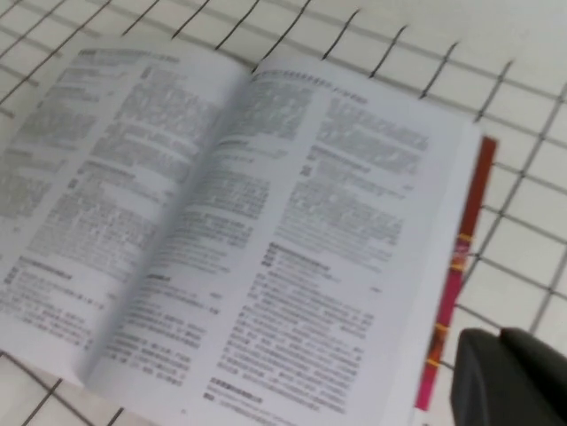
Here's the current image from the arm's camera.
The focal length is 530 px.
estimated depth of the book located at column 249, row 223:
40.8 cm
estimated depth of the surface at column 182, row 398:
35.2 cm
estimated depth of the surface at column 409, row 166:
41.5 cm
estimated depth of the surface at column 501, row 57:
47.7 cm
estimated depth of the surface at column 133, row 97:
51.6 cm
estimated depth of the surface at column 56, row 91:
53.4 cm
